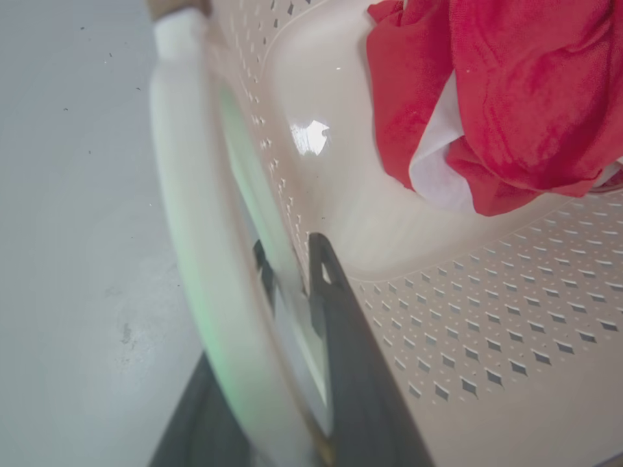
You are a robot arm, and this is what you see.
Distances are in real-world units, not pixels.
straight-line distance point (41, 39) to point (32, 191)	4.4 inches
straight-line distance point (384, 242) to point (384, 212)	0.9 inches
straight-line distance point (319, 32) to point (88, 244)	9.1 inches
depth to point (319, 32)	7.5 inches
